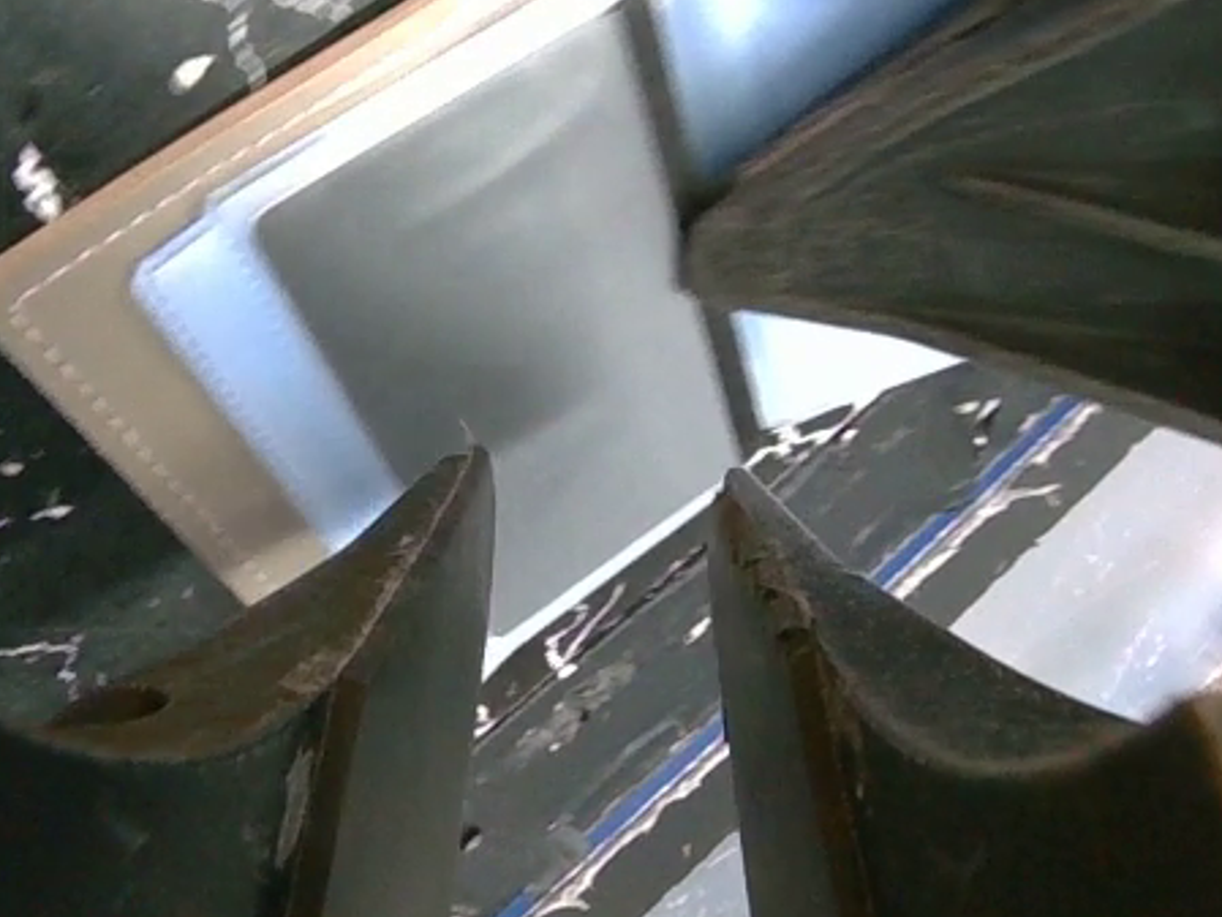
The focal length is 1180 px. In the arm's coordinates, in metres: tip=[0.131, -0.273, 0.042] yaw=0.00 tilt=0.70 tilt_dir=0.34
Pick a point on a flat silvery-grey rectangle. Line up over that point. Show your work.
Flat silvery-grey rectangle: pixel (472, 308)
Where the gripper would land: (507, 396)
Error right in the picture ≈ -0.003 m
Error up in the picture ≈ 0.017 m
Picture right, in the arm's axes = (cos(yaw), sin(yaw)) = (cos(0.00), sin(0.00)) = (1.000, 0.000)
Picture up, in the arm's axes = (-sin(yaw), cos(yaw)) = (0.000, 1.000)
Move = error right × picture right + error up × picture up = -0.003 × (1.000, 0.000) + 0.017 × (0.000, 1.000) = (-0.003, 0.017) m
Goal = tip + move = (0.131, -0.273) + (-0.003, 0.017) = (0.128, -0.256) m
Distance to move = √((-0.003)² + 0.017²) = 0.017 m
Lined up already (within 0.02 m)? 0.017 < 0.02, so yes
